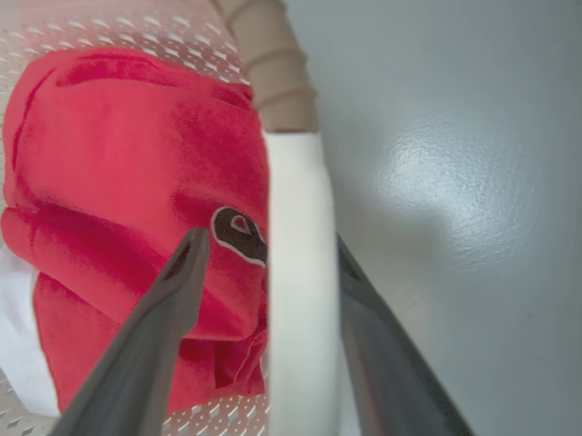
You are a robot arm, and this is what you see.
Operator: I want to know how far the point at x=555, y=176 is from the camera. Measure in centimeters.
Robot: 16.8
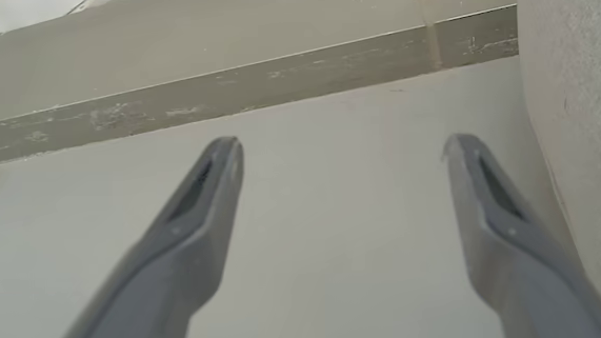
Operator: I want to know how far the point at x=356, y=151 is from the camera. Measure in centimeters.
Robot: 57.0
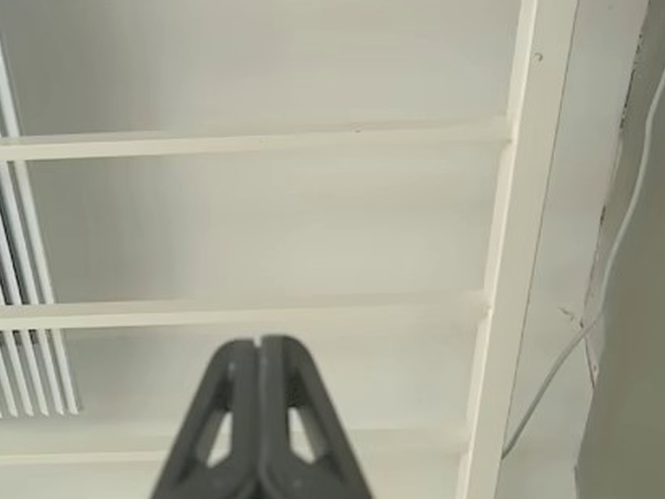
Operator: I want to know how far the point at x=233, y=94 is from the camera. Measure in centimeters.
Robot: 99.2
